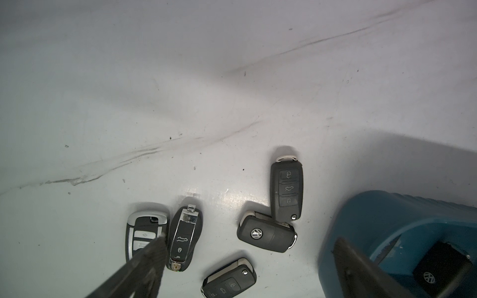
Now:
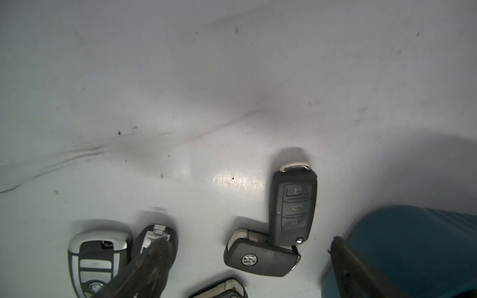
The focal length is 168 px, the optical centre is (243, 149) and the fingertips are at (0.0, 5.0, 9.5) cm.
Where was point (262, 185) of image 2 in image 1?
[264, 174]
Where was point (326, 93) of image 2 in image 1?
[303, 108]
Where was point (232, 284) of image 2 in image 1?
[244, 262]
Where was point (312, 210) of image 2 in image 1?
[301, 191]
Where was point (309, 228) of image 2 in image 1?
[300, 206]
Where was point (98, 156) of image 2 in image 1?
[155, 154]
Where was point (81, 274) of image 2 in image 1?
[134, 242]
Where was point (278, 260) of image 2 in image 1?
[279, 235]
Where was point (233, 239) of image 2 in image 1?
[244, 217]
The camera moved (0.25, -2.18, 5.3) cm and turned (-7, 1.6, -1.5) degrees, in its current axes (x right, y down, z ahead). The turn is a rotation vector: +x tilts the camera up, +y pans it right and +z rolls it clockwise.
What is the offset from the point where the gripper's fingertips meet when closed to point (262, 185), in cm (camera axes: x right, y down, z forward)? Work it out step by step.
Same point in image 1: (264, 174)
Lens distortion: small
Without the rotation = (264, 174) rotated by (7, -1.6, 1.5) degrees = (259, 154)
Shift in y = 154 - 185 = -31 px
Pixels from centre = 154 - 149 = 5 px
Depth = (focal length × move down - pixels from centre × move ahead) / shift = (168 × (-2.18) - 5 × 5.3) / (-31) = (-366.24 - 26.5) / (-31) = -392.74 / (-31) = 12.7 cm
Right of the camera = (x - centre x) × depth / focal length = (262 - 243) × 12.7 / 168 = 1.4 cm
Down from the camera = (y - centre y) × depth / focal length = (185 - 149) × 12.7 / 168 = 2.7 cm
From the fingertips = (right, down, depth) - fingertips = (1.4, 2.7, 12.7) - (0.0, 5.0, 9.5) = (1.4, -2.3, 3.2) cm
Is that point where the fingertips would close? no
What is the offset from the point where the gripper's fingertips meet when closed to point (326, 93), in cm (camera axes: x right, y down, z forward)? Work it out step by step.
Same point in image 1: (303, 108)
Lens distortion: small
Without the rotation = (303, 108) rotated by (7, -1.6, 1.5) degrees = (301, 88)
Shift in x = 301 - 326 = -25 px
Pixels from centre = 301 - 243 = 58 px
Depth = (focal length × move right - pixels from centre × move ahead) / shift = (168 × 0.25 - 58 × 5.3) / (-25) = (42 - 307.4) / (-25) = -265.4 / (-25) = 10.6 cm
Right of the camera ≈ 5.2 cm
Down from the camera ≈ -3.3 cm
From the fingertips = (right, down, depth) - fingertips = (5.2, -3.3, 10.6) - (0.0, 5.0, 9.5) = (5.2, -8.3, 1.1) cm
Is that point where the fingertips would close? no
